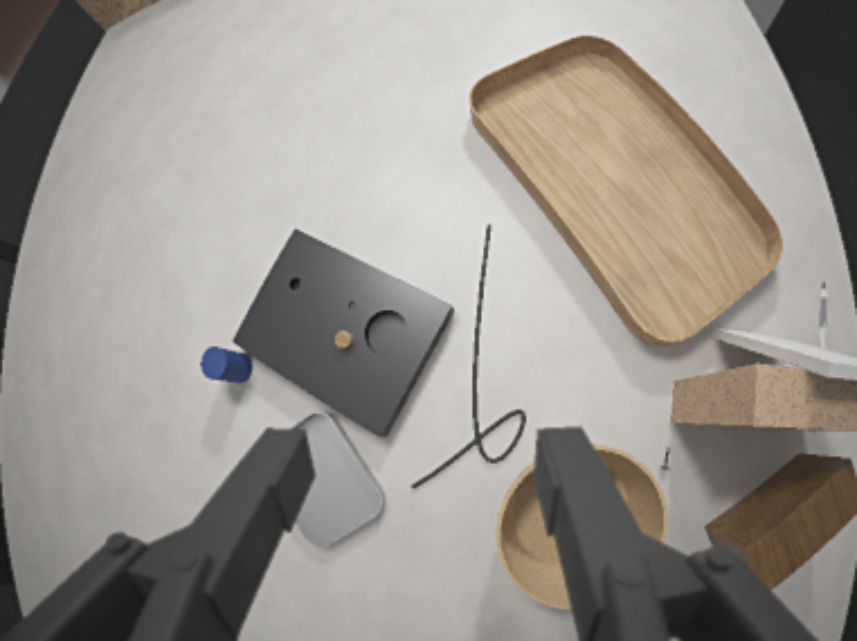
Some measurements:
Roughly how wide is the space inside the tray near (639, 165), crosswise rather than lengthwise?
17.9 cm.
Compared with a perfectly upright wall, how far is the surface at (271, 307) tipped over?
90 degrees.
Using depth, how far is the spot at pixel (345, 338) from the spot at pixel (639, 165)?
30.9 cm.
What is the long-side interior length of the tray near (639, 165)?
30.0 cm.
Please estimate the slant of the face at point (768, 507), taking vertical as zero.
0 degrees.
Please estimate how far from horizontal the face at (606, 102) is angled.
0 degrees.
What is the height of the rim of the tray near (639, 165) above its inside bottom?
2.6 cm.
